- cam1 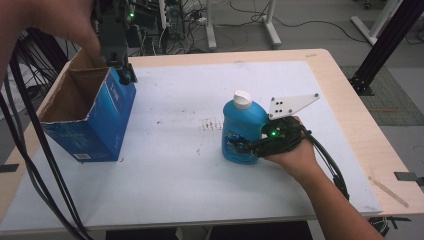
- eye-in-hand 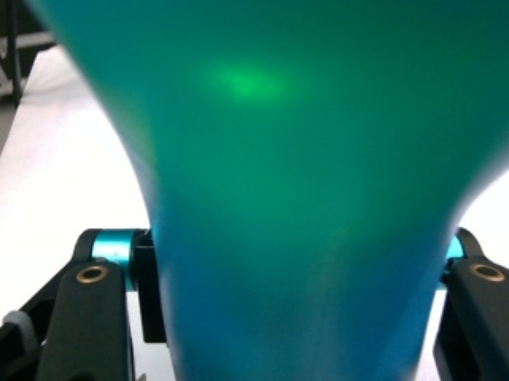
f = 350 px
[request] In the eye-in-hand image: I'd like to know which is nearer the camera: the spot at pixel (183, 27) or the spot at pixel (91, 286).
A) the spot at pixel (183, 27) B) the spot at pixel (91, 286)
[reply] A)
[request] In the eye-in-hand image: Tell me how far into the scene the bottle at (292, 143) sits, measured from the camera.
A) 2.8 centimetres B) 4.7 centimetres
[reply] B)
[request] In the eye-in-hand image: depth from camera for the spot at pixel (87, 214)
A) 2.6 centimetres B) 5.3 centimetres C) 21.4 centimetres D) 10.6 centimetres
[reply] C)
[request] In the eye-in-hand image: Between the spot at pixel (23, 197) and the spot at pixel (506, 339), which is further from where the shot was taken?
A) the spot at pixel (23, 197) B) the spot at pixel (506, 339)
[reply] A)
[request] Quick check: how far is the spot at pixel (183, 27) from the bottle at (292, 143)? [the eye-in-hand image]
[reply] 2.0 centimetres
